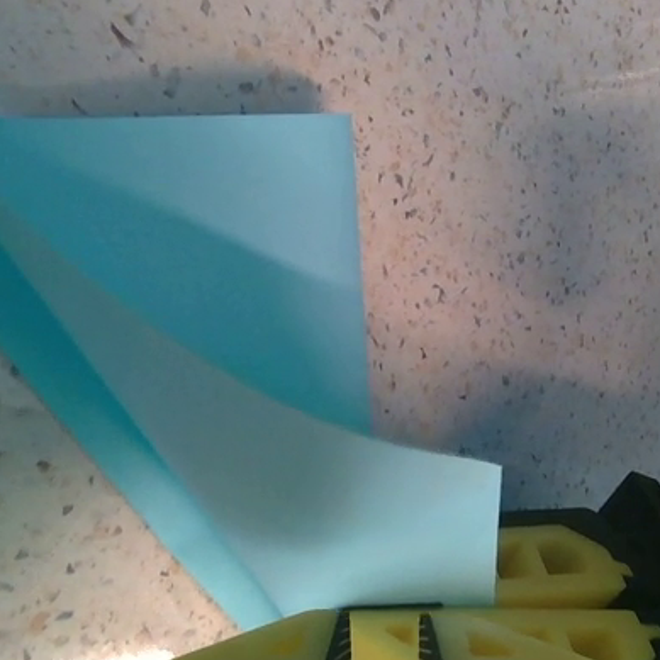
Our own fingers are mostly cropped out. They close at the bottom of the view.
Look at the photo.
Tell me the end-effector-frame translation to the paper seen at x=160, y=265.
Left by 1.5 inches, up by 1.7 inches, forward by 1.6 inches.
